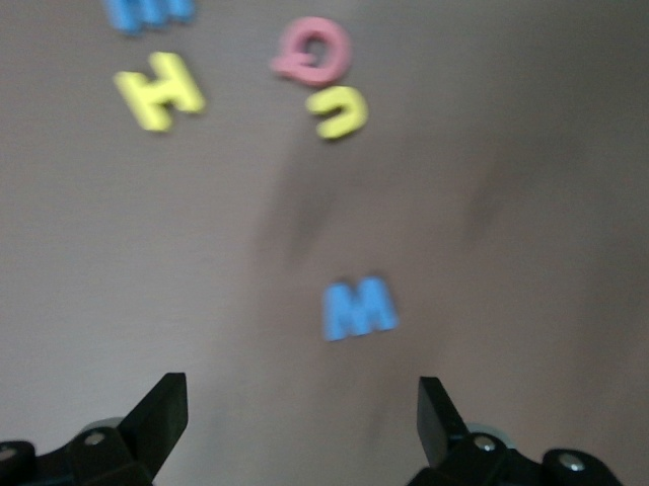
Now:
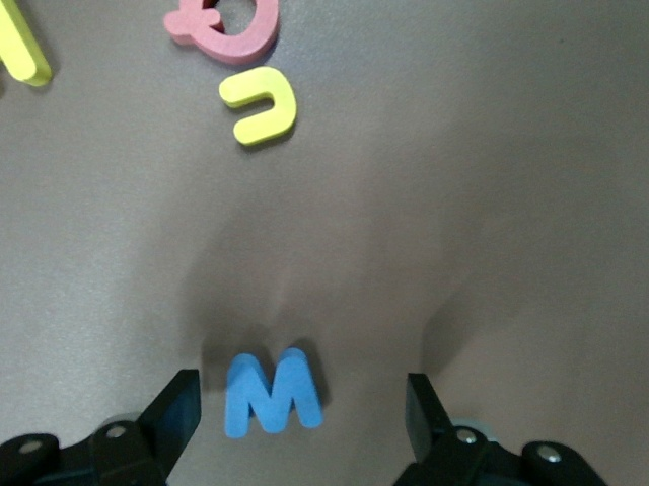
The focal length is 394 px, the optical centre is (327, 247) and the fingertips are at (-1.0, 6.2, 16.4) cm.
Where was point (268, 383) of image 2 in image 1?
[353, 301]
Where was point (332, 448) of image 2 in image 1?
[404, 345]
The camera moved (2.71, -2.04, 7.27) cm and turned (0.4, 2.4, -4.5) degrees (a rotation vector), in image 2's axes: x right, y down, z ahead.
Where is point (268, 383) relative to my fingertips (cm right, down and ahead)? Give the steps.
Same point in image 1: (353, 301)
Lens distortion: small
Corrected for the turn = (353, 301) rotated by (-0.4, -2.4, 4.5) degrees = (332, 305)
Disparity in y = 305 - 383 = -78 px
Pixels from centre = 305 - 247 = 58 px
Depth = (focal length * move down - pixels from centre * move ahead) / disparity = (394 * (-2.04) - 58 * 7.27) / (-78) = (-803.76 - 421.66) / (-78) = -1225.42 / (-78) = 15.7 cm
Right of the camera = (x - centre x) * depth / focal length = (268 - 327) * 15.7 / 394 = -2.4 cm
Down from the camera = (y - centre y) * depth / focal length = (383 - 247) * 15.7 / 394 = 5.4 cm
Offset = (right, down, depth) - fingertips = (-2.4, 5.4, 15.7) - (-1.0, 6.2, 16.4) = (-1.4, -0.8, -0.7) cm
Between the fingers? yes
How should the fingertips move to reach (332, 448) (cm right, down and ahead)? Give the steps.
Same point in image 1: (404, 345)
Lens distortion: small
Corrected for the turn = (404, 345) rotated by (-0.4, -2.4, 4.5) degrees = (379, 352)
Disparity in y = 352 - 448 = -96 px
Pixels from centre = 352 - 247 = 105 px
Depth = (focal length * move down - pixels from centre * move ahead) / disparity = (394 * (-2.04) - 105 * 7.27) / (-96) = (-803.76 - 763.35) / (-96) = -1567.11 / (-96) = 16.3 cm
Right of the camera = (x - centre x) * depth / focal length = (332 - 327) * 16.3 / 394 = 0.2 cm
Down from the camera = (y - centre y) * depth / focal length = (448 - 247) * 16.3 / 394 = 8.3 cm
Offset = (right, down, depth) - fingertips = (0.2, 8.3, 16.3) - (-1.0, 6.2, 16.4) = (1.2, 2.1, -0.1) cm
Between the fingers? no
